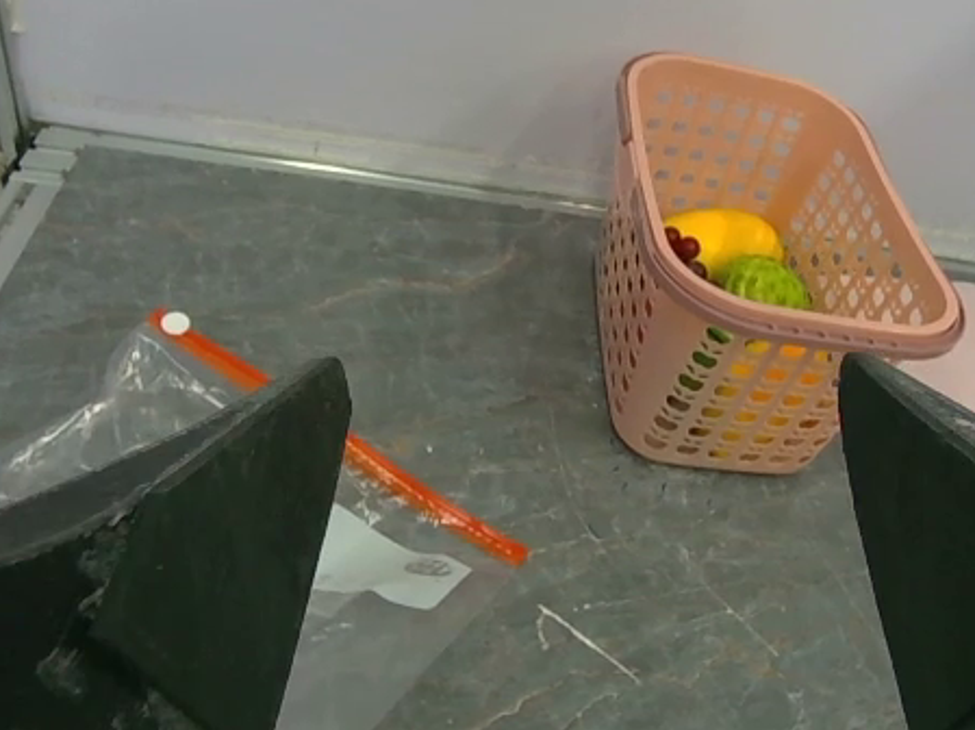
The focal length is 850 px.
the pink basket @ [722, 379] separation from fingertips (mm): 358
